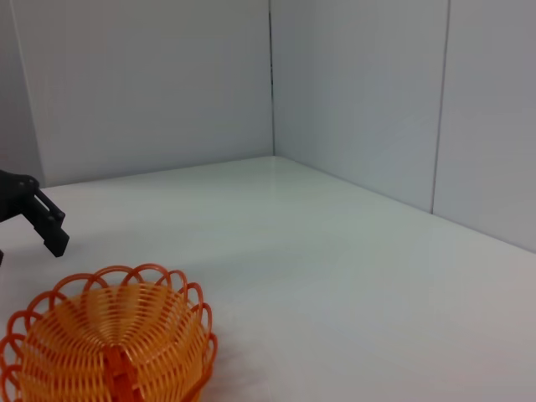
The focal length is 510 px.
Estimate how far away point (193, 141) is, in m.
0.86
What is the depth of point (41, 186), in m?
0.78
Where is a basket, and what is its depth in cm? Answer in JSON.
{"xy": [109, 343], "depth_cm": 35.4}
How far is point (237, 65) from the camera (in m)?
0.85
